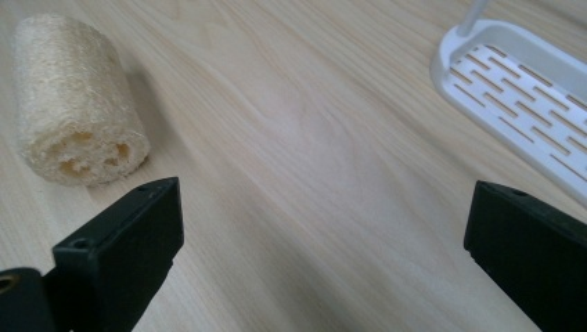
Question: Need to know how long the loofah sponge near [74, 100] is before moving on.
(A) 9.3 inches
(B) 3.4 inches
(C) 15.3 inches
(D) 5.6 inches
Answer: B

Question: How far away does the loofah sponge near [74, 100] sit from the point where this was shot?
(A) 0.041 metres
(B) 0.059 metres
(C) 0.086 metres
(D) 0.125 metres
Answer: D

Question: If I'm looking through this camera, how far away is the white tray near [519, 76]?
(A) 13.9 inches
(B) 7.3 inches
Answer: B

